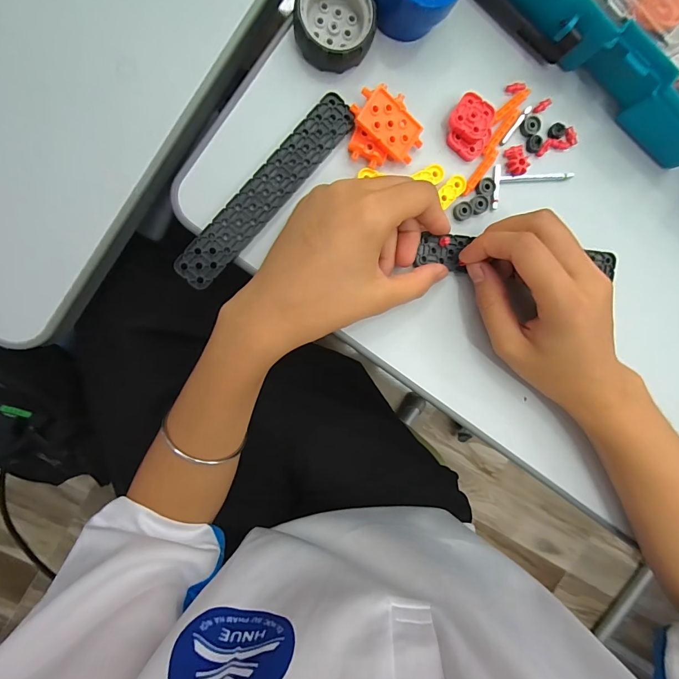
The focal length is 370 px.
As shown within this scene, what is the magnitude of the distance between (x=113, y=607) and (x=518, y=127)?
1.340 feet

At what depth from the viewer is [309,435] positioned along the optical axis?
0.429 meters

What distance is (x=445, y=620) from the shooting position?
23.3cm

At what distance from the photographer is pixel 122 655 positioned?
0.202 meters

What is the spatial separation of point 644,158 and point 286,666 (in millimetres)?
402

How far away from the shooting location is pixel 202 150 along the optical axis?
0.770 feet

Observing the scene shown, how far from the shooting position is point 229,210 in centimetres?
23.6

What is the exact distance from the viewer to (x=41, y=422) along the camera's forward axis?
0.466m

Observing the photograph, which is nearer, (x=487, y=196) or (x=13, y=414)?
(x=487, y=196)

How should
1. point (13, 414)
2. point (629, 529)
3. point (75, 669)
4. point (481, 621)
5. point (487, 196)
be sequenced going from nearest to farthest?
1. point (75, 669)
2. point (481, 621)
3. point (487, 196)
4. point (629, 529)
5. point (13, 414)

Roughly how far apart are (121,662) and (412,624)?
0.546 ft

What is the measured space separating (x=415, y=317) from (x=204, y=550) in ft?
0.794

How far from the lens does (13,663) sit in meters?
0.189

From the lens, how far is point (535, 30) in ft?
0.785

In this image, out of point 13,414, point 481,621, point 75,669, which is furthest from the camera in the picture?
point 13,414

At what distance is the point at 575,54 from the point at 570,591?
1.313 meters

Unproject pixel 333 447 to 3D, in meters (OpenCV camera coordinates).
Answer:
(-0.008, 0.128, 0.438)

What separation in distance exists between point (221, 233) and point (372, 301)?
0.350ft

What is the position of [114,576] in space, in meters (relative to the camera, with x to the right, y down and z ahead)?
(-0.146, 0.153, 0.240)

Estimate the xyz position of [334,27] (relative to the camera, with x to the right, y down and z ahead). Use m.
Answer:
(-0.003, -0.196, 0.233)

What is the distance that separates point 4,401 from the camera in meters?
0.440

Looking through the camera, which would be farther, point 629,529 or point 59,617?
point 629,529

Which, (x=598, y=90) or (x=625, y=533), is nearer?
(x=598, y=90)
